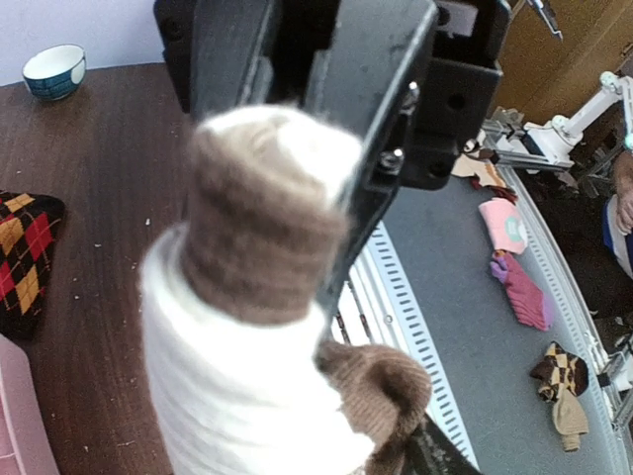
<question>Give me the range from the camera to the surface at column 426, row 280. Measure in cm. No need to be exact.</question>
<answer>~45 cm</answer>
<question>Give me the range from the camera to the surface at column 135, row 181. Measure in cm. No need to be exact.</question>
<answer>~38 cm</answer>
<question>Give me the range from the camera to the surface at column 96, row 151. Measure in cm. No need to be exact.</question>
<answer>~38 cm</answer>
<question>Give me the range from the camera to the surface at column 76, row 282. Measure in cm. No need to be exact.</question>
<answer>~30 cm</answer>
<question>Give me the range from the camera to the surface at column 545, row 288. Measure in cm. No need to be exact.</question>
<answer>~54 cm</answer>
